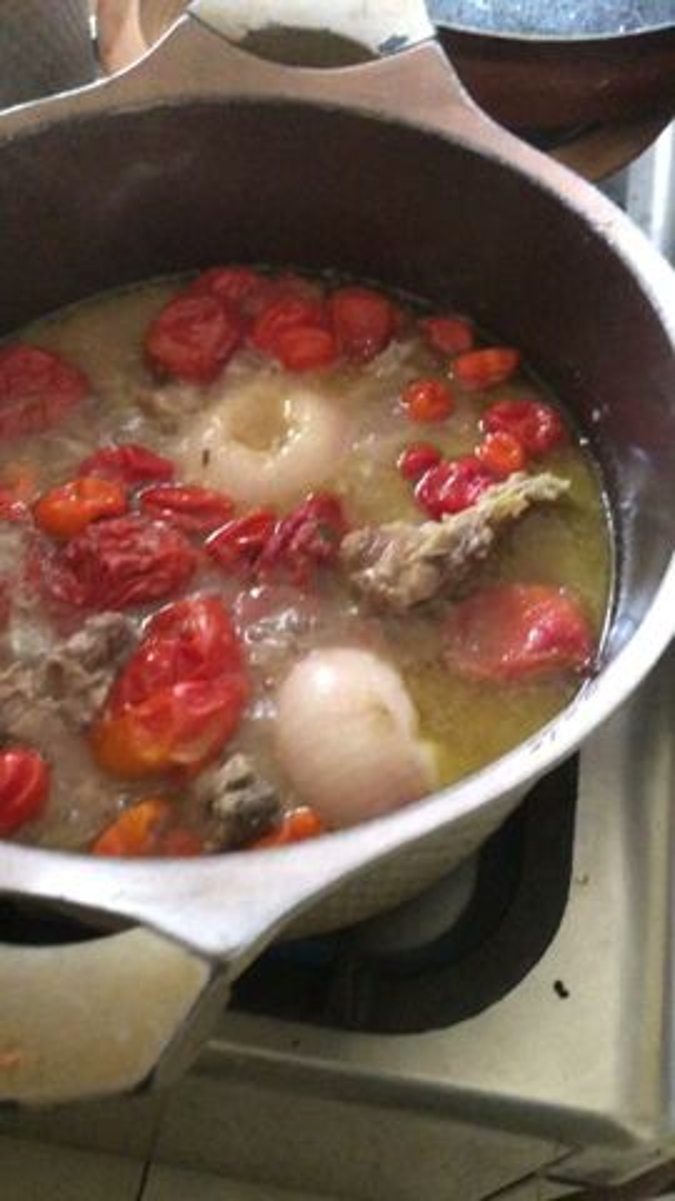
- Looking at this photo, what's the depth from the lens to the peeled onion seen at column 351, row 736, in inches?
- I'd say 27.6 in.
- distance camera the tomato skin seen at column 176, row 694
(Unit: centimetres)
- Its depth is about 72.2 cm.
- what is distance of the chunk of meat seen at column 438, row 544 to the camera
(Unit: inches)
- Maybe 29.4 in.
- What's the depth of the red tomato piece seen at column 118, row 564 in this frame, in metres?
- 0.754 m or so.
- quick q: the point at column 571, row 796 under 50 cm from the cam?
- Nope.
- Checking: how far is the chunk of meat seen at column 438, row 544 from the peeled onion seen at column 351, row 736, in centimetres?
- Close to 8.3 cm.
